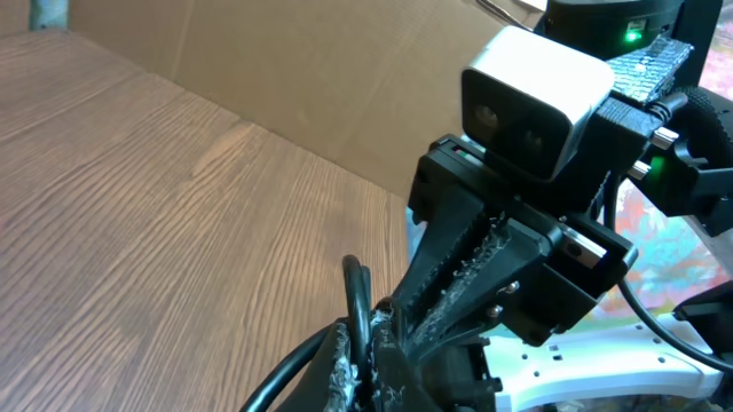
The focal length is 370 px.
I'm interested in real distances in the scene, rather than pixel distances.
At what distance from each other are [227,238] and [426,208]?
42.8 cm

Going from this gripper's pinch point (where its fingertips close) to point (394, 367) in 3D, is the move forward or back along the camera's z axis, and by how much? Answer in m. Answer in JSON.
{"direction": "back", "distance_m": 0.027}

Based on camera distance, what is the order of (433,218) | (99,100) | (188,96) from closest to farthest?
1. (433,218)
2. (99,100)
3. (188,96)

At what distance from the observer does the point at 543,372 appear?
349 mm

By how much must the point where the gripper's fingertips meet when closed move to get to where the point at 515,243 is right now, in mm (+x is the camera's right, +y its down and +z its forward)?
(61, -19, 56)

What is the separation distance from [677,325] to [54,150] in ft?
2.52

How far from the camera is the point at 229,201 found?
1.986 feet

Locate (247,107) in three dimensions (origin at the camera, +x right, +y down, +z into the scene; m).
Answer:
(-0.257, -0.214, 0.797)

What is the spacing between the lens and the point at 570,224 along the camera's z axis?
16.2 centimetres

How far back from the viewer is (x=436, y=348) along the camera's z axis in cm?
14.9

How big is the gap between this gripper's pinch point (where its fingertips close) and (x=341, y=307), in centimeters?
48.6

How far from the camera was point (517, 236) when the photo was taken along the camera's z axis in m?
0.15

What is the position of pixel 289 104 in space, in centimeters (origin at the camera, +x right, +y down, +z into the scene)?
(-16.7, -21.6, 79.0)

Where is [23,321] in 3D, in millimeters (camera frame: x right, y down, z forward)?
(-328, 109, 351)

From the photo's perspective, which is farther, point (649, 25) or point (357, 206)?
point (357, 206)

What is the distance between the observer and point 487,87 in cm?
12.7

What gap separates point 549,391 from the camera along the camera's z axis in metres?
0.34

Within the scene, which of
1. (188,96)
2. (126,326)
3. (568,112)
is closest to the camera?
(568,112)

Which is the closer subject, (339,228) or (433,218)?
(433,218)

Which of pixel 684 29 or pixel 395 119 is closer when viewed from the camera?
pixel 684 29

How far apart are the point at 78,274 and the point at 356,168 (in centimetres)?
57.0

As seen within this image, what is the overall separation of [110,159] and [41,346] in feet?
0.96

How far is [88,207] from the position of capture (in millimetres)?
471

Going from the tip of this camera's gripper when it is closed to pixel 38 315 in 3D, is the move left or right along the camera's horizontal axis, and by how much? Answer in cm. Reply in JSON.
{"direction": "left", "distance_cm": 32.1}

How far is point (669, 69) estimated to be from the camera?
0.563ft

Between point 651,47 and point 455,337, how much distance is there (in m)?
0.17

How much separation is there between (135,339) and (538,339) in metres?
0.39
